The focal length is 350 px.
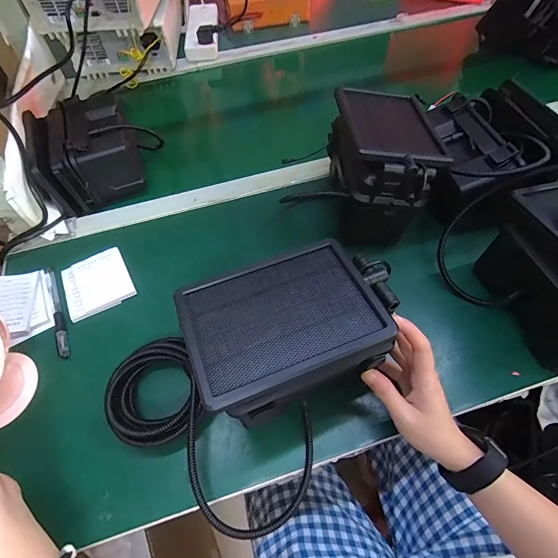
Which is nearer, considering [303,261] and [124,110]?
[303,261]

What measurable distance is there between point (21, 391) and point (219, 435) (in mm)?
242

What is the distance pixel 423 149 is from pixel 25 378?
0.544 meters

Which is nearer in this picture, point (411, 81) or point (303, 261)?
point (303, 261)

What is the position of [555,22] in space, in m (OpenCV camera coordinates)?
(0.540, -0.500, 0.687)

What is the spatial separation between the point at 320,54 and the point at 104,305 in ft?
4.108

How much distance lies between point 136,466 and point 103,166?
41.4 centimetres

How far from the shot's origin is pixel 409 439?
0.342m

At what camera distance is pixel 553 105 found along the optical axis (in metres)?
0.661

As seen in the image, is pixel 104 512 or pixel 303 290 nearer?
pixel 303 290

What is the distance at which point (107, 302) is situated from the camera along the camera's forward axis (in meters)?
0.469

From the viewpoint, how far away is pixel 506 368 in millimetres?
415

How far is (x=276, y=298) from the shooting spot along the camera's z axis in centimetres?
31.5

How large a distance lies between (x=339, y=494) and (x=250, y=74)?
145.2 cm

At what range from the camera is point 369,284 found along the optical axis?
12.51 inches

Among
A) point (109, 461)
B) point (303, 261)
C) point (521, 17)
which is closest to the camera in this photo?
point (303, 261)

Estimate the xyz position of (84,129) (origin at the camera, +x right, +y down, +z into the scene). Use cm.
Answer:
(-29.8, -22.9, 53.9)

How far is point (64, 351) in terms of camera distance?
0.436 metres

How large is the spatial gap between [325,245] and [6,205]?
0.423m

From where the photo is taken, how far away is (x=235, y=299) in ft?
1.035

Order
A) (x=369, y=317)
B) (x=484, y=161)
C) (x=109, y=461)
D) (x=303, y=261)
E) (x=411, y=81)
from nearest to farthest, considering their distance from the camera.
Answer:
(x=369, y=317) → (x=303, y=261) → (x=109, y=461) → (x=484, y=161) → (x=411, y=81)

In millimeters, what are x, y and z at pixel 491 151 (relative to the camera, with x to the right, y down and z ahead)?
(269, -161, 446)

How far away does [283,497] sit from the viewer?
1.692 ft
